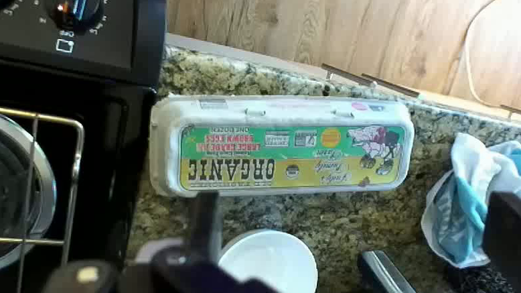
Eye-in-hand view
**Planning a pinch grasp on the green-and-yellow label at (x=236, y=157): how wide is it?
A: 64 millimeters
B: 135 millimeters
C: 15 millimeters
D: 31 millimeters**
A

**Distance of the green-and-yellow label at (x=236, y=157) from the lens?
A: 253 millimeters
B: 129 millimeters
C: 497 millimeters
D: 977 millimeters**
C

